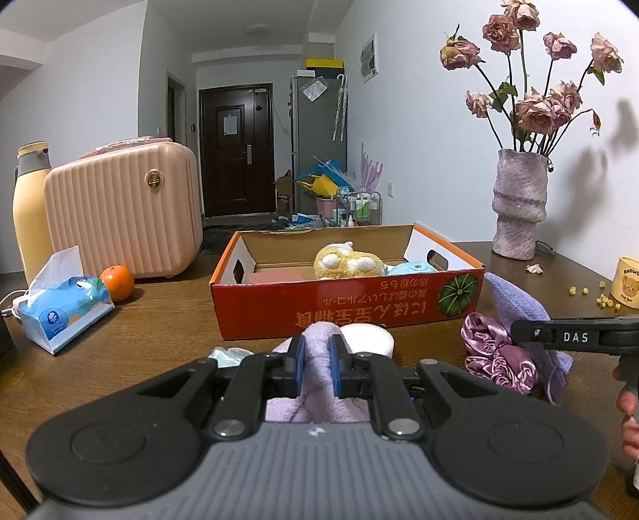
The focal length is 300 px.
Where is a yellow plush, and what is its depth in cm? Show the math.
Position in the image: (336, 261)
Edges: (314, 262), (379, 258)
Size in pixels = √((379 - 314)² + (262 - 258)²) = 65 px
Physical size ≈ 9.4 cm
Depth = focal length × physical size / size in pixels = 300 × 9.4 / 65 = 43.4 cm
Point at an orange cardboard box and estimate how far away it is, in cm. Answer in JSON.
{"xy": [271, 309], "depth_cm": 31.7}
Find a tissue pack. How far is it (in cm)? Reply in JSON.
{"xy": [87, 299], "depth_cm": 32.1}
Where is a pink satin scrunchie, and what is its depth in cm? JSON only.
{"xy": [493, 358], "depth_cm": 23.3}
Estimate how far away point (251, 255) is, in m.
0.527
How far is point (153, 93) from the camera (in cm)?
233.9
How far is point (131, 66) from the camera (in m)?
1.864
